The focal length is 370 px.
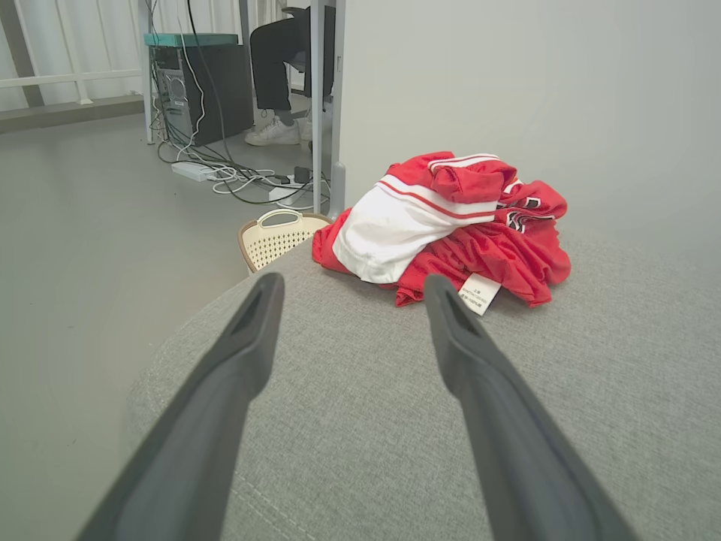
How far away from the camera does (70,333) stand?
820mm

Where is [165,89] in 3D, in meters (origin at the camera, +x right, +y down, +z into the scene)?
(-0.925, -0.857, 1.718)

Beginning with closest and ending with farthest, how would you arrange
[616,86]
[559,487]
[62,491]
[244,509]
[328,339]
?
[559,487]
[244,509]
[328,339]
[62,491]
[616,86]

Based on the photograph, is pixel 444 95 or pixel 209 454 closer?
pixel 209 454

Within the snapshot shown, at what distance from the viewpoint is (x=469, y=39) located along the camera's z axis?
718 millimetres

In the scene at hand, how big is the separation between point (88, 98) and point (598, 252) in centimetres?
300.4

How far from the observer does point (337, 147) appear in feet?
3.385

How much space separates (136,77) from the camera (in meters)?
2.455

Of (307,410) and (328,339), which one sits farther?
(328,339)

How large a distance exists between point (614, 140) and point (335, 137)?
2.163 feet

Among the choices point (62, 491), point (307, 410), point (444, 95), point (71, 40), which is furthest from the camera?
point (71, 40)

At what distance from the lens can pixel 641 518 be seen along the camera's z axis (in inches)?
7.35

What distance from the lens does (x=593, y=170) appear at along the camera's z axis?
699 millimetres

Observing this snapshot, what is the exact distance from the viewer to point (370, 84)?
883 mm

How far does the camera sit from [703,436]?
21.6 centimetres

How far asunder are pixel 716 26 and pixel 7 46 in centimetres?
307.3

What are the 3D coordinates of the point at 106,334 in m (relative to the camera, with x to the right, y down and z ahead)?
(-0.563, 0.143, 0.818)

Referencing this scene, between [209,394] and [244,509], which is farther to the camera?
[244,509]

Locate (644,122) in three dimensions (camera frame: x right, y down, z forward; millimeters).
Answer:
(500, -259, 622)

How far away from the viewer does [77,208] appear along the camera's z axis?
134.6 centimetres

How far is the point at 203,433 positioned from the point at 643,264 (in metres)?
0.454

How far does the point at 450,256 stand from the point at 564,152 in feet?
1.872

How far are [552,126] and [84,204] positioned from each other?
5.113 feet
